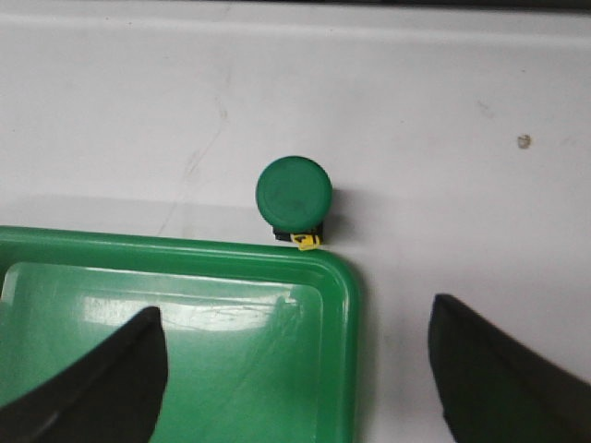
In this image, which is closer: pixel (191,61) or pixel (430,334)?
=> pixel (430,334)
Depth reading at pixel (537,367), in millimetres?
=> 80 millimetres
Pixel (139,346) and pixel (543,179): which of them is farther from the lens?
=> pixel (543,179)
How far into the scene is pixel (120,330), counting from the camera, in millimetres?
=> 98 millimetres
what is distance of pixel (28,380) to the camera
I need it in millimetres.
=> 291 millimetres
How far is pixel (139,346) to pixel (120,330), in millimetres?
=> 6 millimetres
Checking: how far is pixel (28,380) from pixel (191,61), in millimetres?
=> 238 millimetres
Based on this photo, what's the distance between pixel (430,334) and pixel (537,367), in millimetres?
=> 36 millimetres
